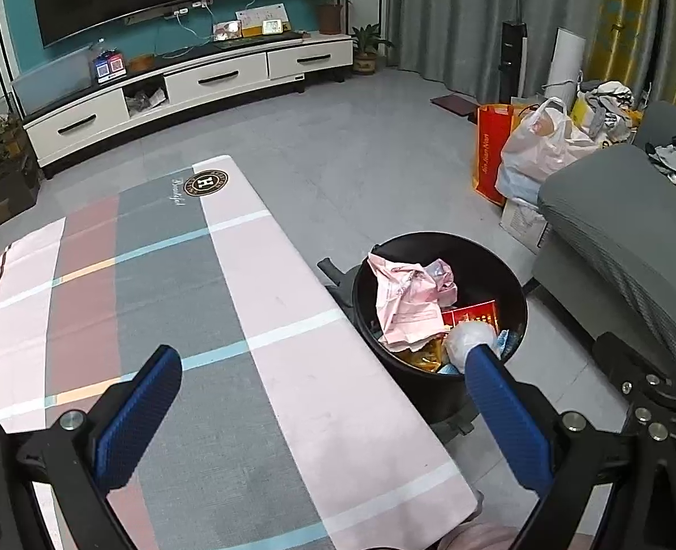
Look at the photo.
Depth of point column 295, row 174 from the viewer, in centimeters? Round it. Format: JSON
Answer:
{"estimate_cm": 132}
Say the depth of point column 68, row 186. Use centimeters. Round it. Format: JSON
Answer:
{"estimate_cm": 134}
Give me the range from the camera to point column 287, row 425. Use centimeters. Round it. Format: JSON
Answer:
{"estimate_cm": 31}
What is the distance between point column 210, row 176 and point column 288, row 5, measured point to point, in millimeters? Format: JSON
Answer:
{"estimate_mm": 1919}
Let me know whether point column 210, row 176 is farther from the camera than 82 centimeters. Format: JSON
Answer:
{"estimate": false}
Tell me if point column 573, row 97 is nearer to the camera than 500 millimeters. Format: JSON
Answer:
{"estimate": false}
